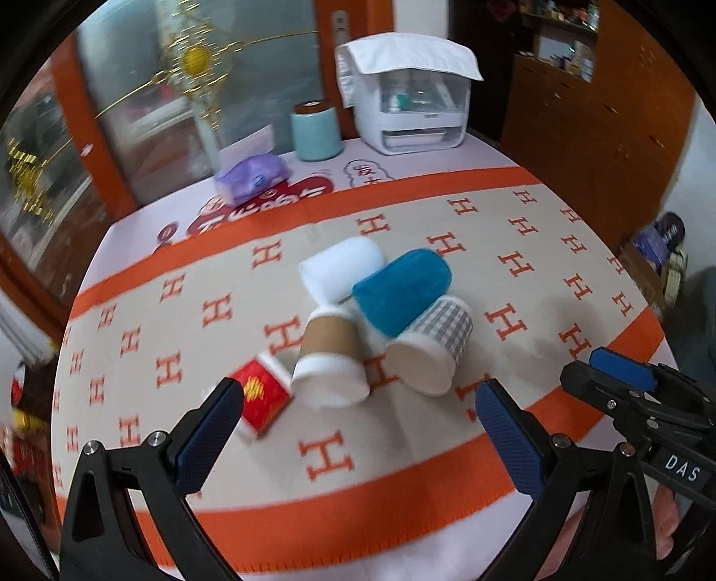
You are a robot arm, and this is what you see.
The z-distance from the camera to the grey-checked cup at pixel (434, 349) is 9.0 inches.
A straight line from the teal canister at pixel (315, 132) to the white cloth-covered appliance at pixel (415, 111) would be 8.8 inches long.
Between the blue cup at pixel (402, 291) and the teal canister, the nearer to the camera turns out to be the blue cup.
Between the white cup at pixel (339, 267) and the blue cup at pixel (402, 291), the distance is 3.0 inches.
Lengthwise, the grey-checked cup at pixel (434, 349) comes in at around 4.0 inches.
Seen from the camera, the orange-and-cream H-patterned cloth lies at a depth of 14.2 inches.
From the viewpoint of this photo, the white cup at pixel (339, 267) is 12.0 inches away.
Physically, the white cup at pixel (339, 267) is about 4.2 inches in length.
